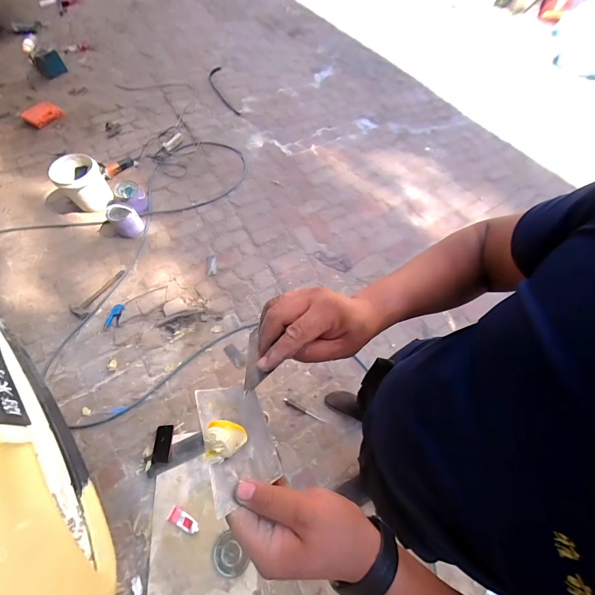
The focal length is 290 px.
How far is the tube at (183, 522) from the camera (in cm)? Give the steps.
Edge pixels: (170, 511), (198, 531)
Actual size across the line of sight ≈ 13.7 cm
Size in the image = √((198 - 170)² + (531 - 511)²) = 34 px
Distance = focal length × actual size / size in the image = 290 × 13.7 / 34 = 116.9 cm
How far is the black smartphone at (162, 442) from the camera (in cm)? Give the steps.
Edge pixels: (165, 425), (159, 464)
Actual size across the line of sight ≈ 17.5 cm
Size in the image = √((165 - 159)² + (464 - 425)²) = 39 px
Distance = focal length × actual size / size in the image = 290 × 17.5 / 39 = 130.1 cm
